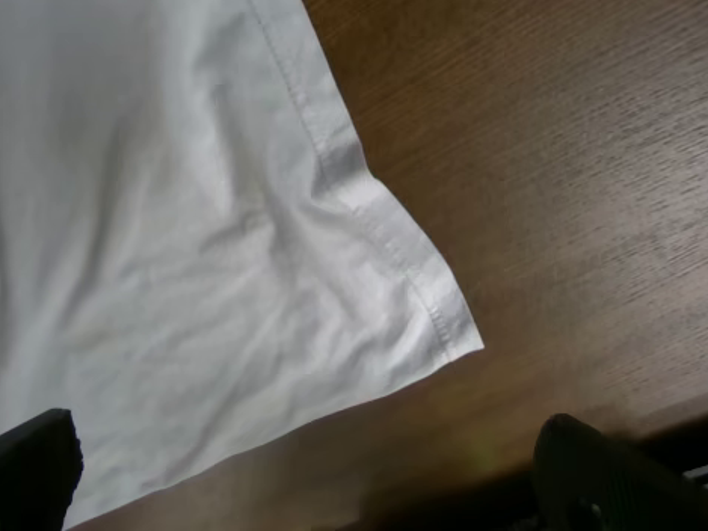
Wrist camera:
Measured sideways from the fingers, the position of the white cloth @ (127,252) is 9.4 centimetres left.
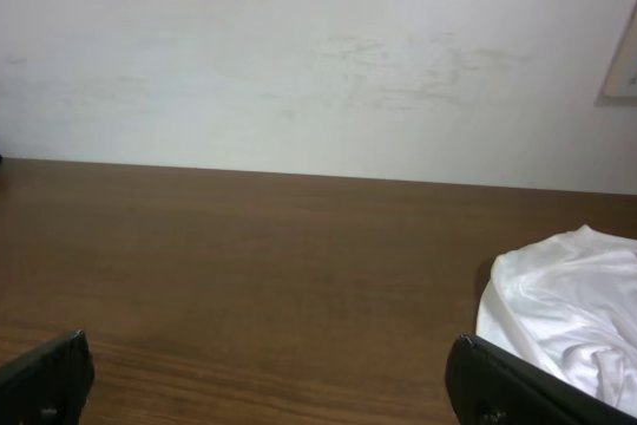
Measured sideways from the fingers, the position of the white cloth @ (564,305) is 26.0 centimetres right.
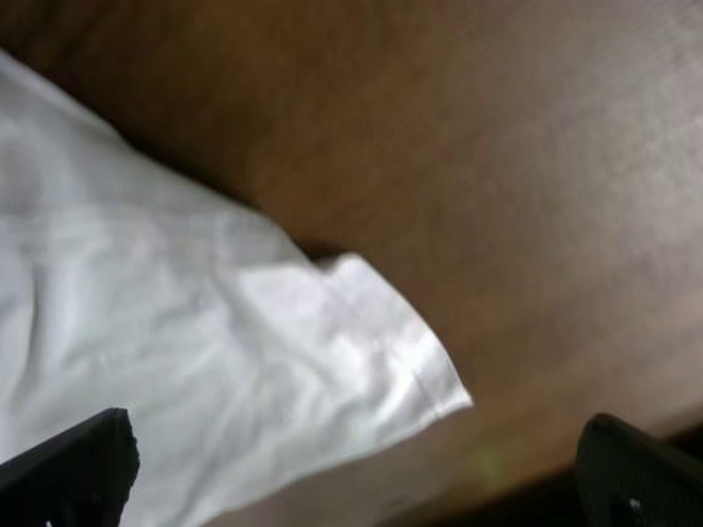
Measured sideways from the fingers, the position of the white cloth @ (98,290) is 11.1 centimetres left.
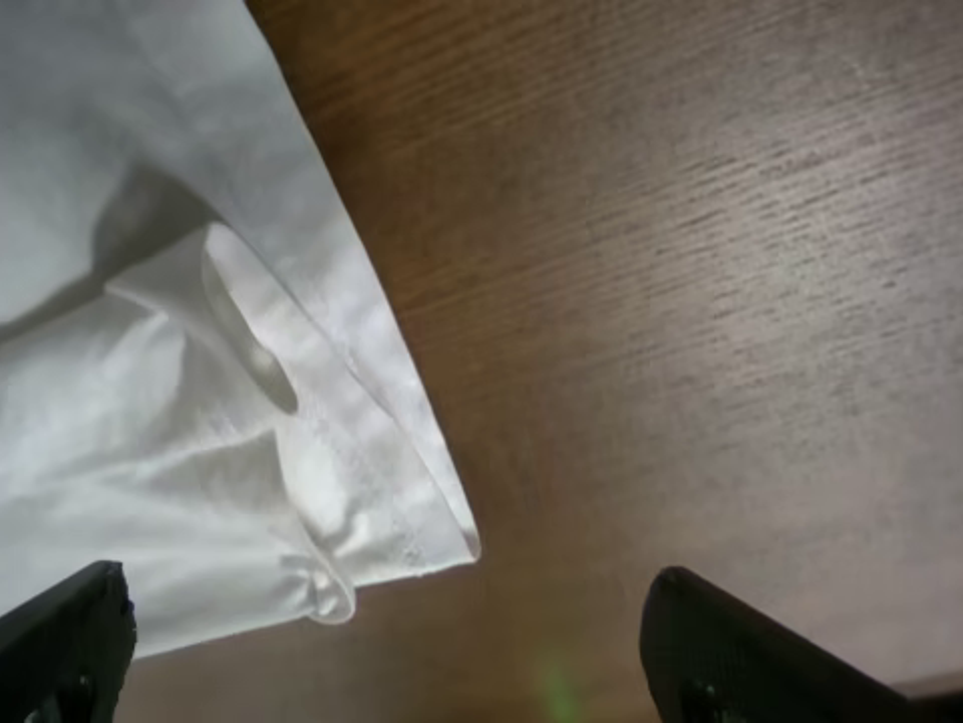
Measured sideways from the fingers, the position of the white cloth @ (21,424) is 9.5 centimetres left.
